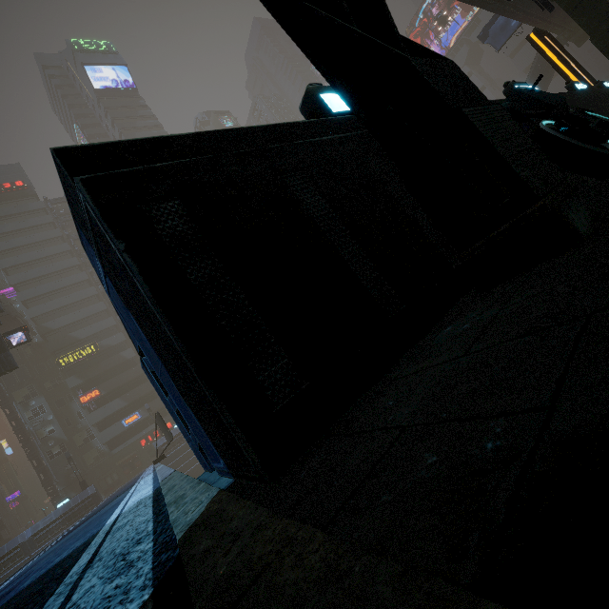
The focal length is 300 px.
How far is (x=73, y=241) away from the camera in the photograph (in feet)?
176

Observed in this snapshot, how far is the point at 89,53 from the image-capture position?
63.4 meters

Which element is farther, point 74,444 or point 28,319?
point 28,319

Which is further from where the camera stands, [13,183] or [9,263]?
[13,183]

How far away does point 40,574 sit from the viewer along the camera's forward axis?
4.11m

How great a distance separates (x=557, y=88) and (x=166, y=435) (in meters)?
116

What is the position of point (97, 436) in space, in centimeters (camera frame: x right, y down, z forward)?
(-2814, 1792, 4141)

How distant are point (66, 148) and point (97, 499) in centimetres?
4236

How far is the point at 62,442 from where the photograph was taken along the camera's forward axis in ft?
134

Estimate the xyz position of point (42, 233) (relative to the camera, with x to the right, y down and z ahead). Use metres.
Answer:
(-42.45, -11.48, 49.31)

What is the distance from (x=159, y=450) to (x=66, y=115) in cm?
8072

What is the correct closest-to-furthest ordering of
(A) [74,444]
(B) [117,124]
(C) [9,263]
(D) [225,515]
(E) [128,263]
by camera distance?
1. (D) [225,515]
2. (E) [128,263]
3. (A) [74,444]
4. (C) [9,263]
5. (B) [117,124]

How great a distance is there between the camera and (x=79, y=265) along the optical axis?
50031 mm

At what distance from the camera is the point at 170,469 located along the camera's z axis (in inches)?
232

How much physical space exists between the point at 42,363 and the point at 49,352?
69.7 inches

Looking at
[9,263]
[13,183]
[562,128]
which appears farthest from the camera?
[13,183]

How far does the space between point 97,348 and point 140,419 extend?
1236 centimetres

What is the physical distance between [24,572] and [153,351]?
9.28 m

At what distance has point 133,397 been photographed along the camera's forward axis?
4500 cm

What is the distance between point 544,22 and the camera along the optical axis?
26547 mm

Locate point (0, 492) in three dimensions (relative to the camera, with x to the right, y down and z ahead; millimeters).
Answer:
(-60093, 37147, 60188)

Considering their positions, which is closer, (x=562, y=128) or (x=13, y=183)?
(x=562, y=128)

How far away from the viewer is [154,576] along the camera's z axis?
4.19 feet
